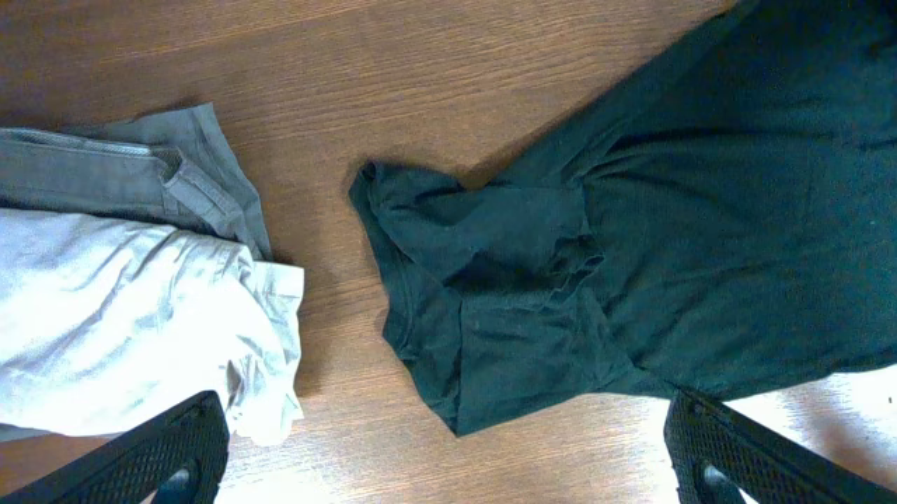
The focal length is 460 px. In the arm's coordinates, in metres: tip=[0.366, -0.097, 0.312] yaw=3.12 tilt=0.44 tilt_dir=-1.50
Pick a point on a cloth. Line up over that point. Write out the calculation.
Cloth: pixel (665, 259)
Spot straight below the gripper: (463, 285)
Offset right in the picture: about 0.180 m
Offset up in the picture: about 0.025 m
Picture right, in the arm's axes = (cos(yaw), sin(yaw)) = (cos(3.12), sin(3.12)) = (-1.000, 0.022)
Picture up, in the arm's axes = (-sin(yaw), cos(yaw)) = (-0.022, -1.000)
Move = offset right * picture right + offset up * picture up = 0.180 * (-1.000, 0.022) + 0.025 * (-0.022, -1.000) = (-0.181, -0.021) m
Goal = tip + move = (0.366, -0.097) + (-0.181, -0.021) = (0.185, -0.118) m
Length of the move = sqrt((-0.181)^2 + (-0.021)^2) = 0.182 m
Lined up before moving (within 0.02 m)? 0.182 >= 0.02, so no
